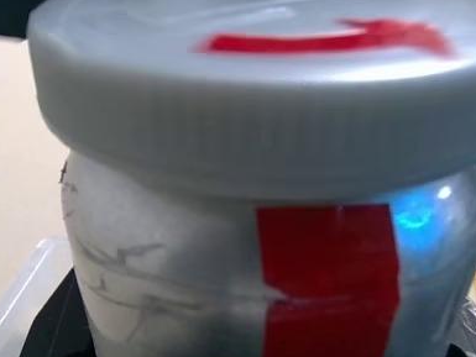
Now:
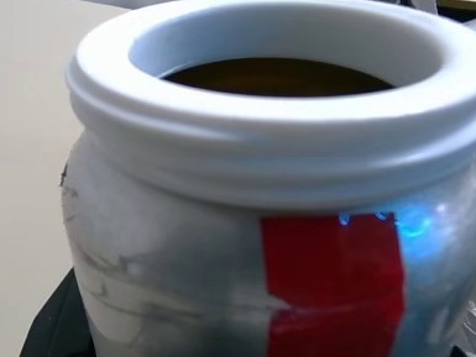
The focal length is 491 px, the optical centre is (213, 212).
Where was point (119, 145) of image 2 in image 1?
moved
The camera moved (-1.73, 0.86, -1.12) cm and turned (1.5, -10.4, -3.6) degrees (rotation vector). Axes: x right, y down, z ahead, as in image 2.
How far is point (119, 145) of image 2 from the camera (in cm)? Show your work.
Match in image 1: it moved, so can't triangulate
Estimated depth ~ 5.7 cm
